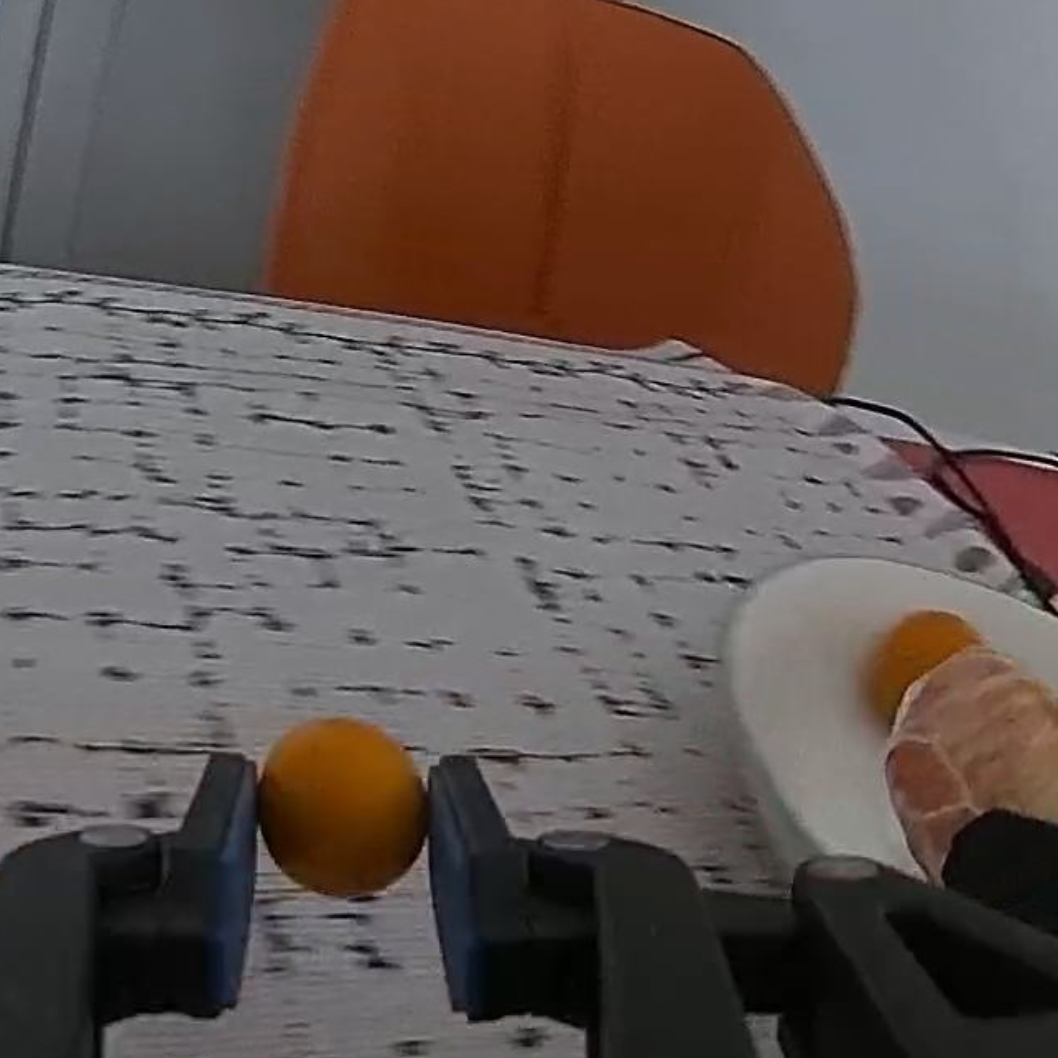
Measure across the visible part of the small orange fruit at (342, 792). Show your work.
True size ≈ 2.0 cm
Endpoints: (342, 719), (342, 895)
Apparent size = 895 - 719 = 176 px
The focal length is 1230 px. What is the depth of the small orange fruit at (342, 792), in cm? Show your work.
Depth = focal length * true size / apparent size = 1230 * 2.0 / 176 = 14.0 cm
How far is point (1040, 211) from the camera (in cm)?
100.8
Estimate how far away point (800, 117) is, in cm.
134.2
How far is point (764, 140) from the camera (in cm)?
86.1
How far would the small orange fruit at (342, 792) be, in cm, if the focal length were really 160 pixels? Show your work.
Depth = focal length * true size / apparent size = 160 * 2.0 / 176 = 1.8 cm
